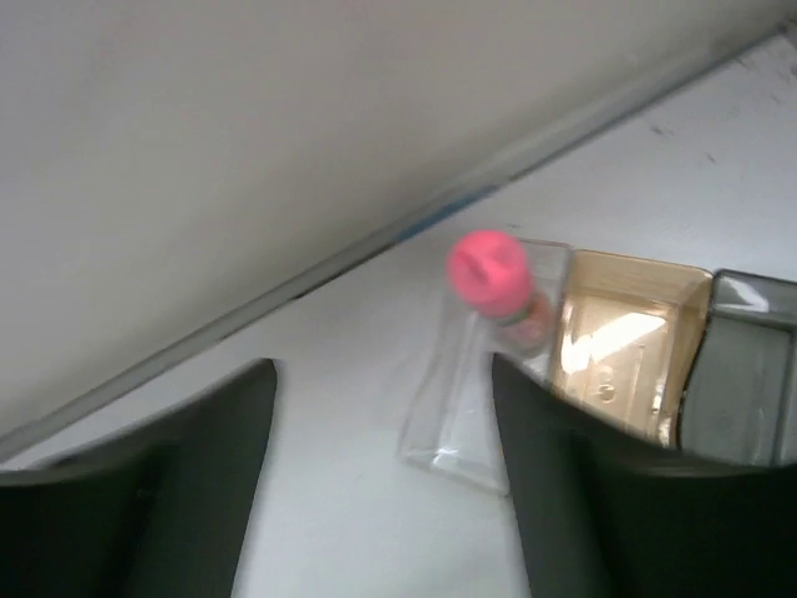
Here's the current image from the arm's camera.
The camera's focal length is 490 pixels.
Seen from the wrist camera, if a straight sideways move brings the gripper against the pink-capped bottle at pixel (491,277), which side of the pink-capped bottle at pixel (491,277), left or right, gets touched?
Left
Relative to the pink-capped bottle at pixel (491,277), which way, right or left in the camera view, is the gripper's sideways misalignment?
Left
